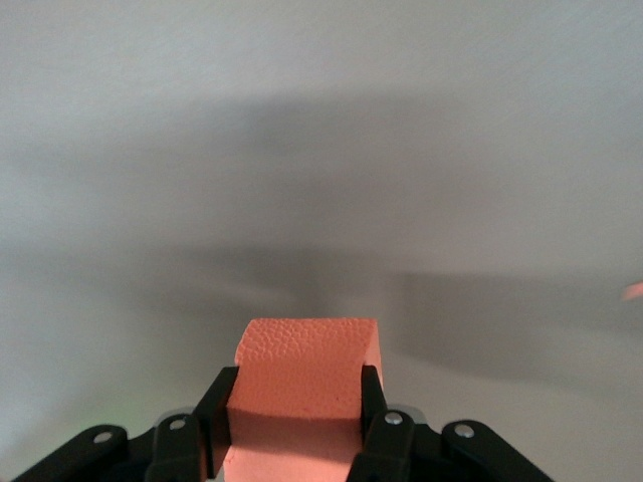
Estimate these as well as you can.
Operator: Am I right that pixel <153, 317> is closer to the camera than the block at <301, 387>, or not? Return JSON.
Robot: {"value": false}
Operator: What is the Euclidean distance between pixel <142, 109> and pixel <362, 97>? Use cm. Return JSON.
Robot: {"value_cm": 17}
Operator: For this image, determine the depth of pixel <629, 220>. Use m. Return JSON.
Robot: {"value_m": 0.20}
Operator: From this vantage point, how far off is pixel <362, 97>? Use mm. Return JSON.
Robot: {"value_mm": 231}
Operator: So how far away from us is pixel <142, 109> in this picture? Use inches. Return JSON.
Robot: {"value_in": 11}
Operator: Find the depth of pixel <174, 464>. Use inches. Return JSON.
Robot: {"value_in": 4}
